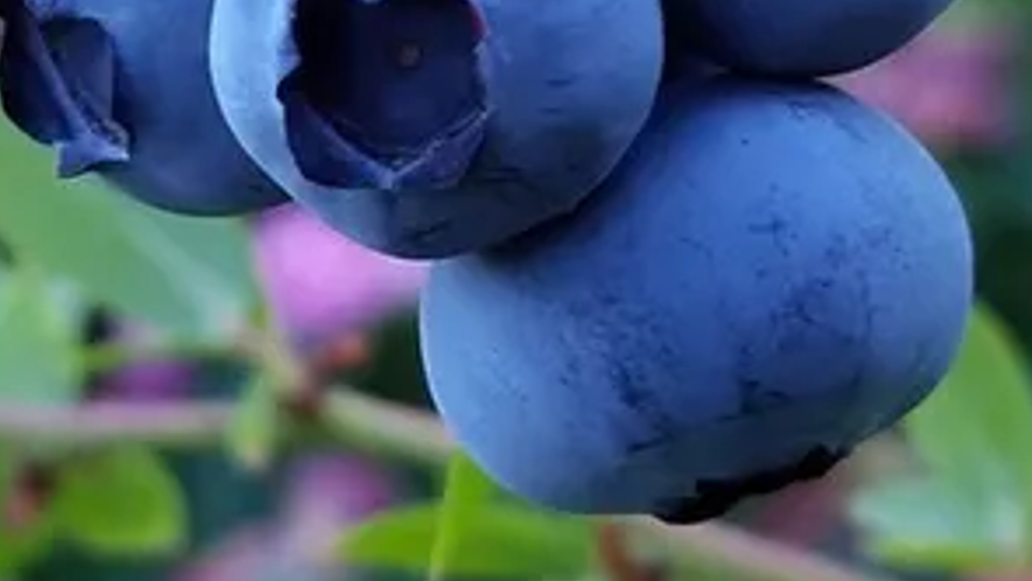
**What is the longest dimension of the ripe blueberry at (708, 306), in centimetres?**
around 1.6 centimeters

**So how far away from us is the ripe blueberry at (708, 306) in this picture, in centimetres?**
It's about 14.6 centimeters away.

